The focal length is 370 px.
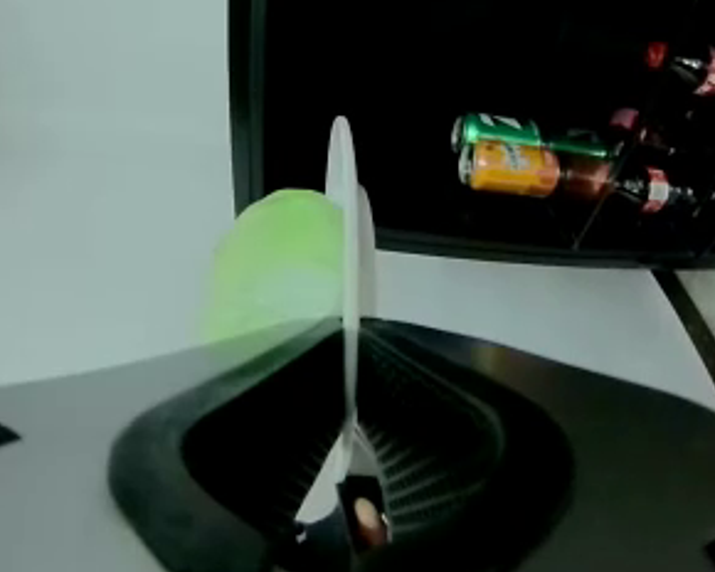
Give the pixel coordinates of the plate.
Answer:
[356,237]

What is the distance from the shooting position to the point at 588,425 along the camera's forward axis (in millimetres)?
64

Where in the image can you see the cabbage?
(274,262)

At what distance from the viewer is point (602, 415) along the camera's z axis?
0.217 feet

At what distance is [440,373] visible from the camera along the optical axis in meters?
0.089

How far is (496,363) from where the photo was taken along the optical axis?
8.7 centimetres

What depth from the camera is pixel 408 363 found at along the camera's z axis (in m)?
0.097

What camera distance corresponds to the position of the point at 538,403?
7.2 centimetres

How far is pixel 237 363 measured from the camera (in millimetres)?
89

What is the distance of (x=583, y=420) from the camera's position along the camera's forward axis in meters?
0.065
